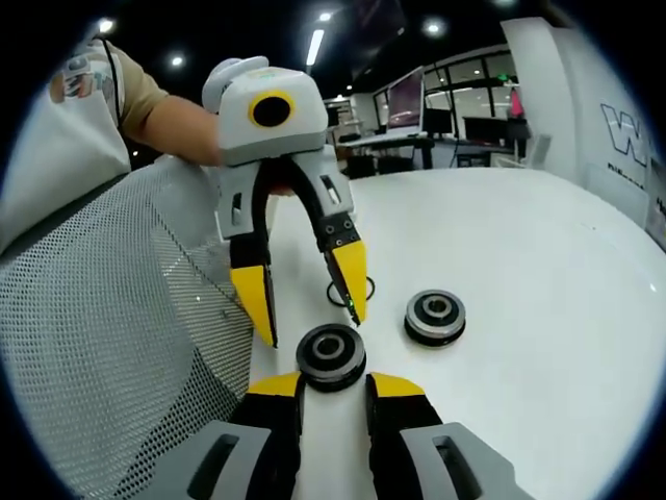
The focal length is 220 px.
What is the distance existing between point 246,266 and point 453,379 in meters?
0.141

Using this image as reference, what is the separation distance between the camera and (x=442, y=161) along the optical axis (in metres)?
1.620

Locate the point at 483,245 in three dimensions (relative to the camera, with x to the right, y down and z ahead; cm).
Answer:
(17.1, -2.2, 21.2)

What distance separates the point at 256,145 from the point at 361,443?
18.6 centimetres

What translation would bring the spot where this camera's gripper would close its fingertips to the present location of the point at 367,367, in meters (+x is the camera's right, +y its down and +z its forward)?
(0.016, 0.003, 0.002)

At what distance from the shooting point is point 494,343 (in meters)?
0.116

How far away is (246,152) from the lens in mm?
125

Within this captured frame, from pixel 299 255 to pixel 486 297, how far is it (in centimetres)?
20.6

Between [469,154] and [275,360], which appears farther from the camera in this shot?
[469,154]

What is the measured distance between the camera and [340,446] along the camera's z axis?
8.7 centimetres

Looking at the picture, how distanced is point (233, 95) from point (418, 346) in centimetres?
19.6

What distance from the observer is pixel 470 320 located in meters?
0.138

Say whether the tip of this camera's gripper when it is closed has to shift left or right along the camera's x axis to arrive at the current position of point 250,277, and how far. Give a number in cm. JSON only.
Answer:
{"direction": "left", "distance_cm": 5.2}

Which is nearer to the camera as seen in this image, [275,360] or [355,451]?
[355,451]

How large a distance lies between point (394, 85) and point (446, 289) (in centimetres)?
87.1

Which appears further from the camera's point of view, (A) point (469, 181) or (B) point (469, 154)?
(B) point (469, 154)

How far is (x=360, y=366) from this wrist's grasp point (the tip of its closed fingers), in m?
0.014

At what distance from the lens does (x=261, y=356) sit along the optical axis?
146mm

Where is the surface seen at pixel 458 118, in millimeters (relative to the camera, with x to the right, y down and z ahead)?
(1899, -2264, 2442)

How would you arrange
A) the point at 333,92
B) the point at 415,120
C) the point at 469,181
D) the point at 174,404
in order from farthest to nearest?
the point at 333,92, the point at 415,120, the point at 469,181, the point at 174,404

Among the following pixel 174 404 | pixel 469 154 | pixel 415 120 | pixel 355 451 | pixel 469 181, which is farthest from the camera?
pixel 469 154

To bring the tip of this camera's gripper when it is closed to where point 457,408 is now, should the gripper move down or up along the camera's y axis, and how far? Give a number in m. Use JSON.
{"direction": "down", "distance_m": 0.019}

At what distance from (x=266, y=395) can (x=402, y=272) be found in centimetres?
16.0

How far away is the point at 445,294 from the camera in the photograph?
0.465ft

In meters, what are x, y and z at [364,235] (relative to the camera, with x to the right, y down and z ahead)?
(0.037, -0.036, 0.275)

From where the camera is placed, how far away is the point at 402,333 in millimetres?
143

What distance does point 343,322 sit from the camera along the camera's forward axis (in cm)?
16.3
